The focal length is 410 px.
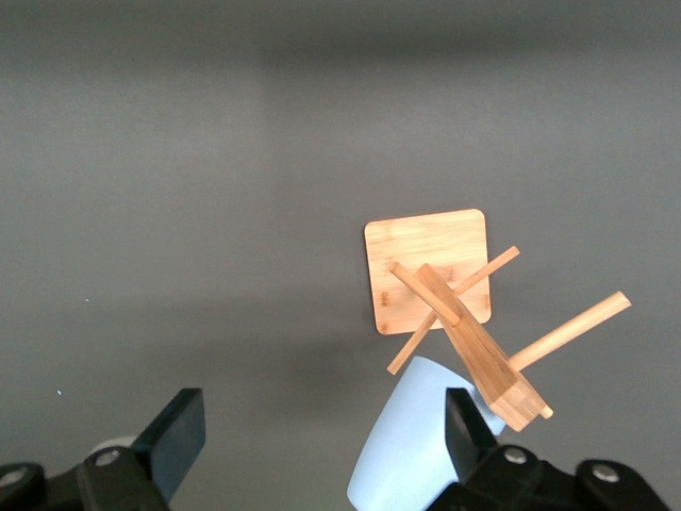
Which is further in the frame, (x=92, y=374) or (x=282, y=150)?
(x=92, y=374)

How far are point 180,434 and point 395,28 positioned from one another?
53.6 centimetres

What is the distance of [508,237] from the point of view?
1.855 feet

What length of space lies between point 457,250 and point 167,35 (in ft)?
1.550

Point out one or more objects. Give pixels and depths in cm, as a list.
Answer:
- cup [410, 452]: 26.1 cm

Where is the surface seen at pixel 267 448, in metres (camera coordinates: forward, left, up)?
(0.630, 0.117, -0.295)

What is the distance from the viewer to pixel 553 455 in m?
0.624

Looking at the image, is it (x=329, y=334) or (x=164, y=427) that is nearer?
(x=164, y=427)

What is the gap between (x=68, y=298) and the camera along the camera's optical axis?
59.2 cm

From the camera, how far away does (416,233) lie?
0.555 meters

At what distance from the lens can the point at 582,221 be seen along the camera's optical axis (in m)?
0.560

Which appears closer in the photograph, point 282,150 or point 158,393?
point 282,150

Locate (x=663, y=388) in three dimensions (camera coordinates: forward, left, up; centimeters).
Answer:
(60.2, -47.2, -19.3)

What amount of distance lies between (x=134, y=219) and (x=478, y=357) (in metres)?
0.493

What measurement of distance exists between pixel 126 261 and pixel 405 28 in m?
0.492

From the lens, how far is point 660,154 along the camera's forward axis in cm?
54.2

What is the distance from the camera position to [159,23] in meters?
0.525

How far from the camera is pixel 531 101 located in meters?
0.533
